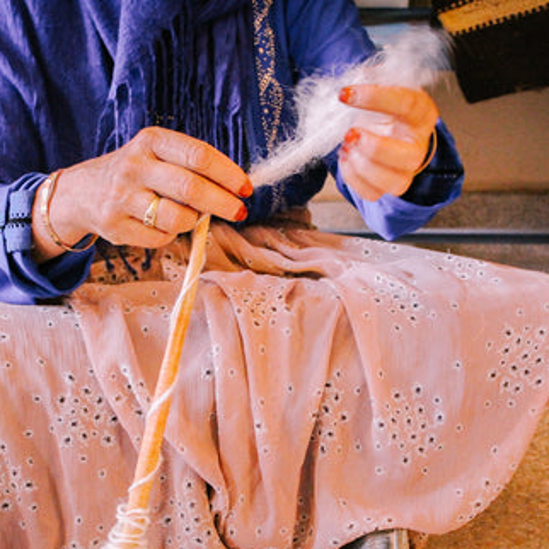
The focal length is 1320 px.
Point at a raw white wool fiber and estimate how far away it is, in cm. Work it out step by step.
Pixel: (340, 116)
Edges: (249, 176), (442, 33)
Apparent size = √((442 - 249)² + (176 - 33)²) = 240 px
Physical size ≈ 20.8 cm
Depth = focal length · physical size / apparent size = 1320 · 20.8 / 240 = 114.4 cm
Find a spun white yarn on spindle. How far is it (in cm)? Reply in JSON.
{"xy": [128, 543], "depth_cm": 95.9}
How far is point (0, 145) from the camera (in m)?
1.185
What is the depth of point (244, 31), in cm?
125.3
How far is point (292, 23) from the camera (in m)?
1.319
